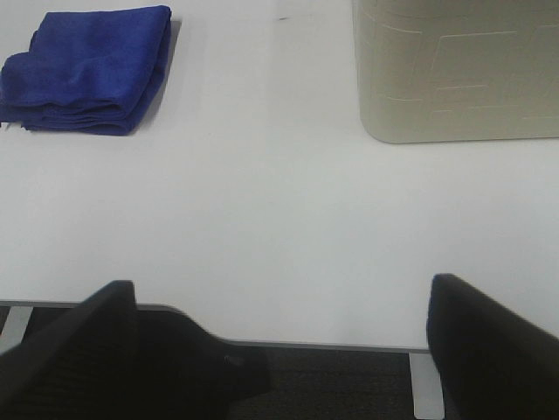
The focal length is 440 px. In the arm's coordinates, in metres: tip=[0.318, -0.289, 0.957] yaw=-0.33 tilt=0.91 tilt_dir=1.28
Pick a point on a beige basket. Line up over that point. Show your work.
Beige basket: at (454, 79)
Spot straight below the gripper: (288, 398)
Error right in the picture ~ 0.119 m
Error up in the picture ~ 0.187 m
Picture right, in the arm's axes = (cos(yaw), sin(yaw)) = (cos(-0.33), sin(-0.33)) = (0.946, -0.324)
Picture up, in the arm's axes = (-sin(yaw), cos(yaw)) = (0.324, 0.946)
Move = error right * picture right + error up * picture up = 0.119 * (0.946, -0.324) + 0.187 * (0.324, 0.946) = (0.173, 0.138) m
Goal = tip + move = (0.318, -0.289) + (0.173, 0.138) = (0.491, -0.151) m
Length of the move = sqrt(0.173**2 + 0.138**2) = 0.221 m
Lined up before the move (within 0.02 m)? 0.221 >= 0.02, so no
